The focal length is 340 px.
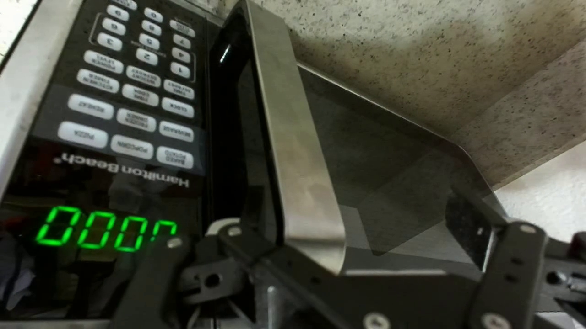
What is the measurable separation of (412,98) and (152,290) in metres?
0.390

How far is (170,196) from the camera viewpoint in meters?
0.139

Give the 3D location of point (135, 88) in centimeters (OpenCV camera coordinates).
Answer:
(-7.7, -3.7, 16.1)

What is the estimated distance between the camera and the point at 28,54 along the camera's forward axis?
0.141 metres

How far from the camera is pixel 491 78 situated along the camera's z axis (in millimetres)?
408

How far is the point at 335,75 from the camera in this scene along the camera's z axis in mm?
366

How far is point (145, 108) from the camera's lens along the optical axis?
0.158 meters

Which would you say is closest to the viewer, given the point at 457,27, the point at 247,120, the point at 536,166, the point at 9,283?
the point at 9,283

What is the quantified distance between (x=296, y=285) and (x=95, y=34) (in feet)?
0.528

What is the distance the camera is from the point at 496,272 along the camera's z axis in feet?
0.287

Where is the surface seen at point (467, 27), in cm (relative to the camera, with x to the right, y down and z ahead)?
(17.7, -14.2, 34.5)

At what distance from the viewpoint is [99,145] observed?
13.4cm

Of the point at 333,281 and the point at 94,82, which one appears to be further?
the point at 94,82

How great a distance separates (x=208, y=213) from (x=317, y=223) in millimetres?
48

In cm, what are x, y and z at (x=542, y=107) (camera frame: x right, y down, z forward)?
(29.3, -6.9, 39.9)

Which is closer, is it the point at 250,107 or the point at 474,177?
the point at 250,107

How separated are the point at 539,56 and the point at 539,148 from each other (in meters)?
0.108

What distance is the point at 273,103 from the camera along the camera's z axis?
163mm

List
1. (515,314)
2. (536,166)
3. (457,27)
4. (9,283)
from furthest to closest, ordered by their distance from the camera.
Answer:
(536,166) > (457,27) > (9,283) > (515,314)

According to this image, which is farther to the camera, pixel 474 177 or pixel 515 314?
pixel 474 177

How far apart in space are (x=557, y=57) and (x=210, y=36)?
406 mm

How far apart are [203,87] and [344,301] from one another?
0.153 m

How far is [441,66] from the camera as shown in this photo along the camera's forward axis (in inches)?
14.97
